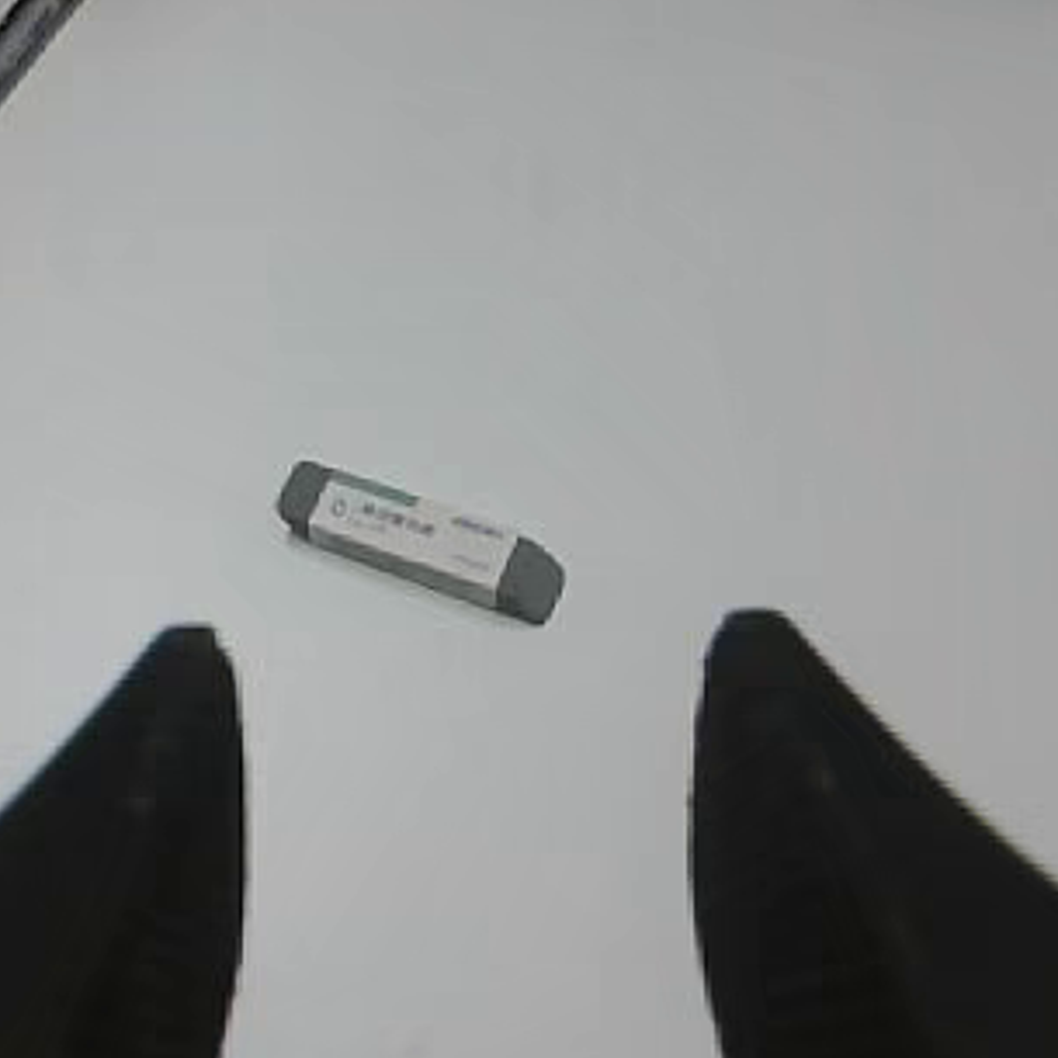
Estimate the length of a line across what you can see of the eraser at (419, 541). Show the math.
True size ≈ 6.3 cm
Opposite edges: (283, 492), (560, 592)
Apparent size = √((560 - 283)² + (592 - 492)²) = 294 px
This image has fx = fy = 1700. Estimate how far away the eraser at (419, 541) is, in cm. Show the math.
Depth = focal length · true size / apparent size = 1700 · 6.3 / 294 = 36.4 cm
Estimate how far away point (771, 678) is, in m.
0.107
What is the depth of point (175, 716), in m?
0.101
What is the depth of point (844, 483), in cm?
37.8
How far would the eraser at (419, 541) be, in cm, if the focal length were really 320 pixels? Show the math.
Depth = focal length · true size / apparent size = 320 · 6.3 / 294 = 6.9 cm
